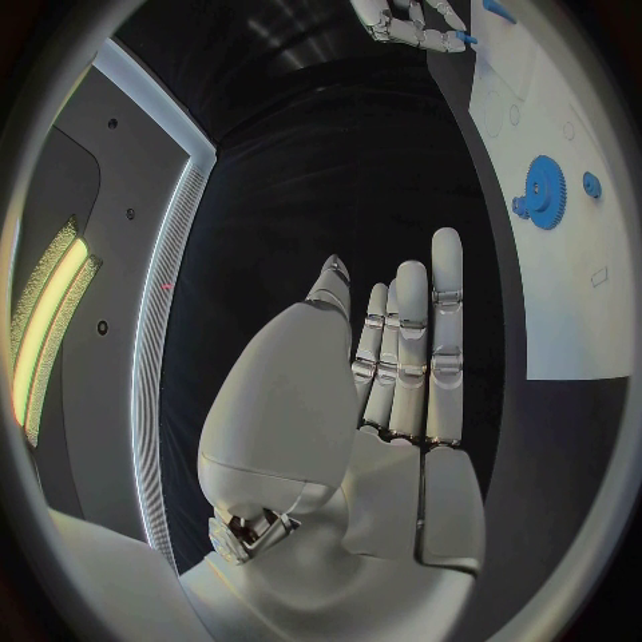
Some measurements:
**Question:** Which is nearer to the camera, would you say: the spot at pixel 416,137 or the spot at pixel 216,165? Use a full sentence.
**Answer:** Depth-wise, of the spot at pixel 416,137 and the spot at pixel 216,165, the nearer is the spot at pixel 416,137.

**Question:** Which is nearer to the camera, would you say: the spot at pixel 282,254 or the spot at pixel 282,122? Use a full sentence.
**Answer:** Depth-wise, of the spot at pixel 282,254 and the spot at pixel 282,122, the nearer is the spot at pixel 282,254.

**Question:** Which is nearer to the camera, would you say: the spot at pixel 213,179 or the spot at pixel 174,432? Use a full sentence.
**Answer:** Depth-wise, of the spot at pixel 213,179 and the spot at pixel 174,432, the nearer is the spot at pixel 174,432.

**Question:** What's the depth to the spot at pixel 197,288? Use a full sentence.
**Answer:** By my estimate, the spot at pixel 197,288 is 40.0 inches from the camera.

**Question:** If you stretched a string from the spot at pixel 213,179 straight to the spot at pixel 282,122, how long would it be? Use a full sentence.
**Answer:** The spot at pixel 213,179 and the spot at pixel 282,122 are 27.9 inches apart.

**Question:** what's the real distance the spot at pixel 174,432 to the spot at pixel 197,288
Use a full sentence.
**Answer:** Taking depth into account, the spot at pixel 174,432 and the spot at pixel 197,288 are 32.2 inches apart.

